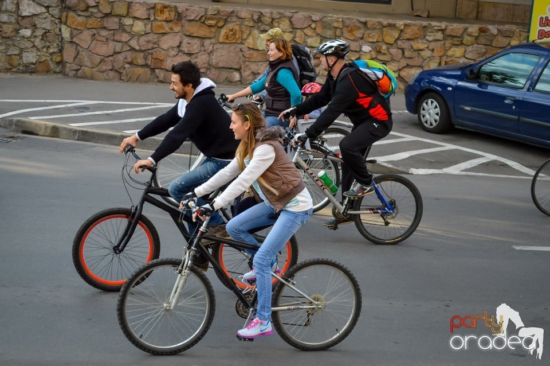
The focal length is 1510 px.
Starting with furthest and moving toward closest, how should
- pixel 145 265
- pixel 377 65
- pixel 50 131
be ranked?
pixel 50 131
pixel 377 65
pixel 145 265

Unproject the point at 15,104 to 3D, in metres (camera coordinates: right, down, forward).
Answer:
(-4.49, -1.36, 26.16)

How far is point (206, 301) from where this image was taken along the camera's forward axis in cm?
988

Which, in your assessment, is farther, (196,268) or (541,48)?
(541,48)

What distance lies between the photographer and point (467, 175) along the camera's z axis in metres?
21.7

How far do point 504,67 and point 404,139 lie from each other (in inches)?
81.8

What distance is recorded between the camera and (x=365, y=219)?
15.2 meters

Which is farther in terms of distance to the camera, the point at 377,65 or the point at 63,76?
the point at 63,76

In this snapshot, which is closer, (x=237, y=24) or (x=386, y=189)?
(x=386, y=189)

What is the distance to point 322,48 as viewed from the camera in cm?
1461

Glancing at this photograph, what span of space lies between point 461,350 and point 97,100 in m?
17.9

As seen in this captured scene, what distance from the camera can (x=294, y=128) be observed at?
58.4 ft

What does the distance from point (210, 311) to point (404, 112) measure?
2043 cm

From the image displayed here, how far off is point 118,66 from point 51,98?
4.11m

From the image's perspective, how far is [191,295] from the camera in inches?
385

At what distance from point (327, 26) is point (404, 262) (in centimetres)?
1877

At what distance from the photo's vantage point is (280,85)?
17031mm

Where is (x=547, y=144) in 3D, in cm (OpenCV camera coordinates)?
(421, -60, 2333)

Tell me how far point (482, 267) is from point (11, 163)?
24.0 ft

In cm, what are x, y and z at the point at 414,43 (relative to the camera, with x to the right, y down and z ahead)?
(305, -304, 3300)

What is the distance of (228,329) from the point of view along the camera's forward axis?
429 inches

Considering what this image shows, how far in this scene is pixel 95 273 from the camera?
1197 cm

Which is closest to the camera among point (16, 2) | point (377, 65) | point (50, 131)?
point (377, 65)
